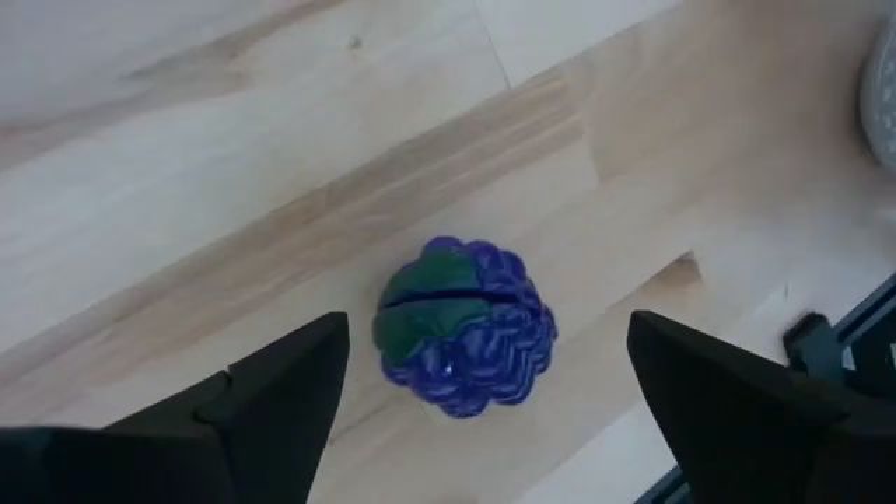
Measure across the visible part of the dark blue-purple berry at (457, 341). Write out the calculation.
True size ≈ 5.0 cm
Edge pixels: (423, 400), (511, 252)
Apparent size = √((511 - 423)² + (400 - 252)²) = 172 px
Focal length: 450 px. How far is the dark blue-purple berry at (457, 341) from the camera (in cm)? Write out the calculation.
Depth = focal length × true size / apparent size = 450 × 5.0 / 172 = 13.1 cm
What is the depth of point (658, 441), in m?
0.20
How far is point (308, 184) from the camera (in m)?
0.14
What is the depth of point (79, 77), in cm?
11.3
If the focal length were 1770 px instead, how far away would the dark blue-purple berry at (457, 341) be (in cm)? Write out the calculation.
Depth = focal length × true size / apparent size = 1770 × 5.0 / 172 = 51.5 cm
